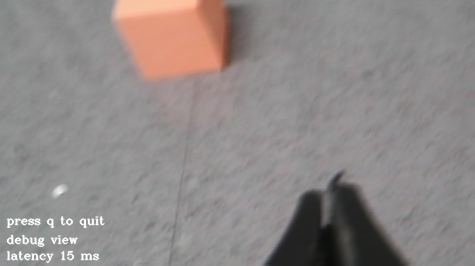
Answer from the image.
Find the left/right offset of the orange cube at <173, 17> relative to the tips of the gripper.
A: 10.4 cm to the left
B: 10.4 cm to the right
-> A: 10.4 cm to the left
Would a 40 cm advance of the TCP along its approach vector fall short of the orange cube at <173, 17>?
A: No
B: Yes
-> A: No
